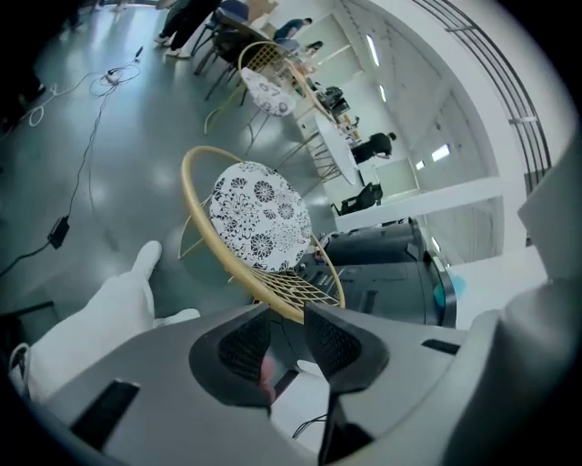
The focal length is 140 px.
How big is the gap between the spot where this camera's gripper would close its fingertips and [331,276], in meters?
0.76

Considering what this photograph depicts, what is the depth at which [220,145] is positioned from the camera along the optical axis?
843 millimetres

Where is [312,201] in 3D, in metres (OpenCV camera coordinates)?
(0.249, -0.365, 1.524)

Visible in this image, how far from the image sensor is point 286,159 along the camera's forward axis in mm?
1318

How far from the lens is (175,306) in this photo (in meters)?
0.56

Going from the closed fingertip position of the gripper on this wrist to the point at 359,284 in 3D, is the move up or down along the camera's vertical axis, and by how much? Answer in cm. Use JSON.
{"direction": "down", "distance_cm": 20.8}

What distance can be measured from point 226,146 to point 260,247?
905 millimetres

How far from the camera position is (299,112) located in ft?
5.17

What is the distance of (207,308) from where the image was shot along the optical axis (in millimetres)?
677

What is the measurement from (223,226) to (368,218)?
1661 millimetres

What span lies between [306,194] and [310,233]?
0.99 m

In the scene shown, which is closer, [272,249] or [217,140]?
[272,249]

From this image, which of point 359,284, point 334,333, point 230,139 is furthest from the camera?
point 230,139

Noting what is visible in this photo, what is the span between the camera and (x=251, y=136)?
104.3cm

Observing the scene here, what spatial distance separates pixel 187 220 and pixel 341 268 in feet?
3.19

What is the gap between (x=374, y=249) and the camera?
3.338 ft

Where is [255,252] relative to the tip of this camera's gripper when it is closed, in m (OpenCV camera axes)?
(-0.117, 0.005, 0.304)

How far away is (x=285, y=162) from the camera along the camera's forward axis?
4.289 feet

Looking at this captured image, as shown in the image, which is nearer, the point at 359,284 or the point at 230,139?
the point at 359,284

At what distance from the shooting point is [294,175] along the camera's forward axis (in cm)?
137.0

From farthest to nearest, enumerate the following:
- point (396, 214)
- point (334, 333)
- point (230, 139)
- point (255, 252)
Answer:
point (396, 214)
point (230, 139)
point (255, 252)
point (334, 333)

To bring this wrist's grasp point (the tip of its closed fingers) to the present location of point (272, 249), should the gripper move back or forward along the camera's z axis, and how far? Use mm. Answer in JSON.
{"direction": "forward", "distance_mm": 357}

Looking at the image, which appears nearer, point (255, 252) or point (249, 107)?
point (255, 252)

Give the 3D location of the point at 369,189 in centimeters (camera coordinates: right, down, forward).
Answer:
(108.5, -60.4, 168.7)

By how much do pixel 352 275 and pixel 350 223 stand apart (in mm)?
1140

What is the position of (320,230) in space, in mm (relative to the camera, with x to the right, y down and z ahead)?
(341, -34, 1535)

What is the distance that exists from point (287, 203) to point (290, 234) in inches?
5.19
